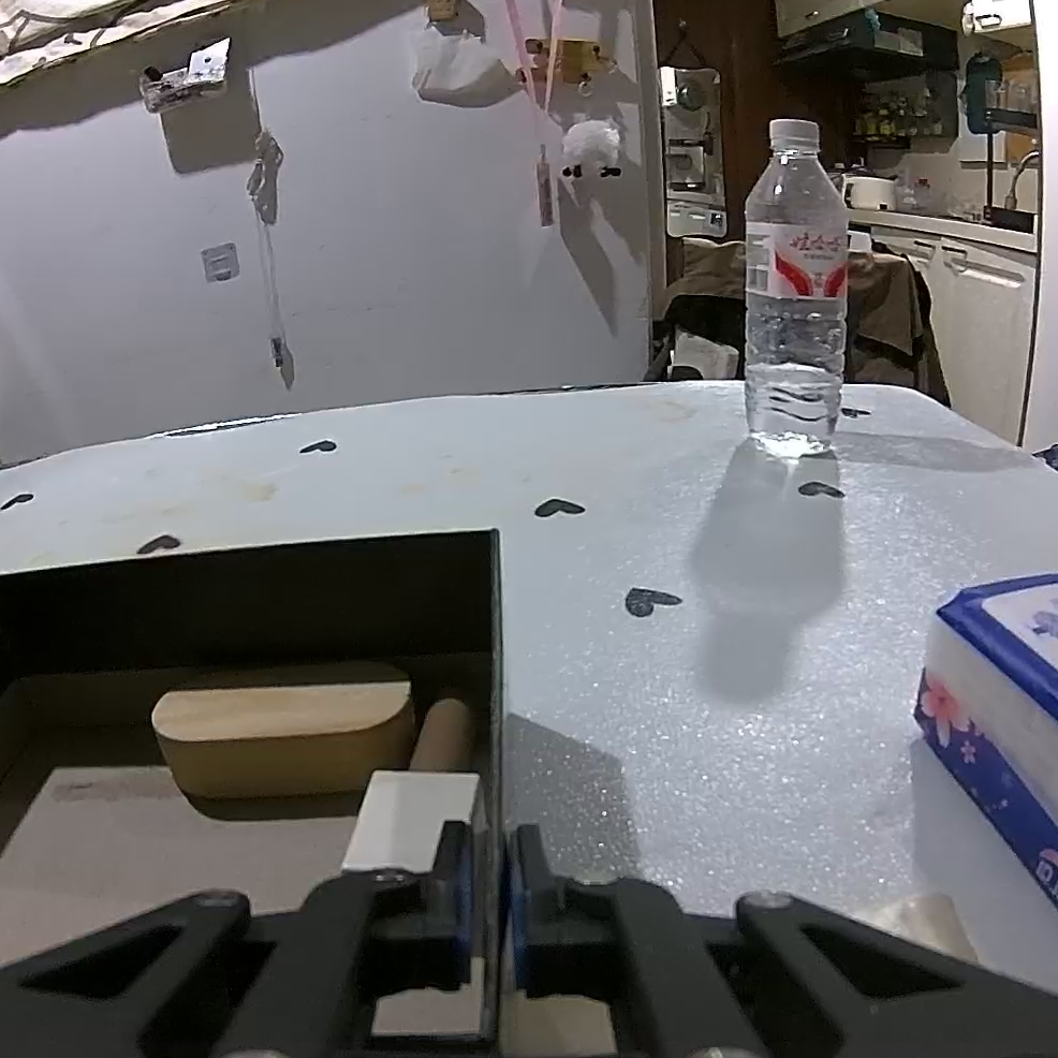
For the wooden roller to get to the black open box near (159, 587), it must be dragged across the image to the left.
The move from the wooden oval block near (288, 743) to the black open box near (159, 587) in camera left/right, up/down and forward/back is 52 millimeters to the left, 49 millimeters up and 22 millimeters forward.
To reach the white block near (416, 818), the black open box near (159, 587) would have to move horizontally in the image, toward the right.
